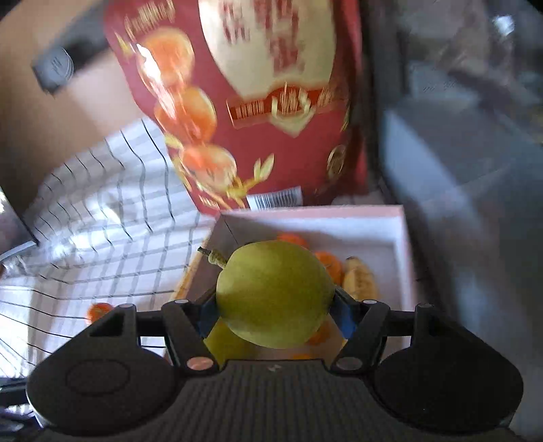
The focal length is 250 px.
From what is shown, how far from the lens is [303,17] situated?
162 mm

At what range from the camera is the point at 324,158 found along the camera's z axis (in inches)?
10.24

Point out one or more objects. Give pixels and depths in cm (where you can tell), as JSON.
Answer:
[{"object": "banana", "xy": [360, 279], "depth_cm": 22.1}, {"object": "green pear", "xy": [273, 294], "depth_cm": 9.8}, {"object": "glass door", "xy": [458, 136]}, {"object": "pink box", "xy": [406, 245], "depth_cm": 19.1}, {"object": "red snack bag", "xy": [251, 102], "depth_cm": 22.1}]

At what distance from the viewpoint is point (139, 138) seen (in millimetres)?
359

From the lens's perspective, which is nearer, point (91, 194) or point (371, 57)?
point (371, 57)

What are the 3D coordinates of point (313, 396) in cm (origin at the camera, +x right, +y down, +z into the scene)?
(0.8, 3.5, 4.5)

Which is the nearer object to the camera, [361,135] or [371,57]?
[371,57]

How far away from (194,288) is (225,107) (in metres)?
0.178

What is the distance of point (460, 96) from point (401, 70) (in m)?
0.074

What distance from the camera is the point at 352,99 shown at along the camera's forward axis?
0.221 meters

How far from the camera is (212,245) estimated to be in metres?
0.259

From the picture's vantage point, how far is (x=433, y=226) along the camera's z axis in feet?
0.628

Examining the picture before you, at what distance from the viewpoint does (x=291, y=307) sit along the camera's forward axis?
0.099 meters

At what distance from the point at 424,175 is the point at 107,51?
0.439m

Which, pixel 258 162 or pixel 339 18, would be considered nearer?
pixel 339 18

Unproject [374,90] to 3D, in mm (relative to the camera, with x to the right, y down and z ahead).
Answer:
(109, -152, 233)

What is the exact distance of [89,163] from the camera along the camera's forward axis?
0.387 metres

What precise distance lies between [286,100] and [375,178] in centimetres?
16.2
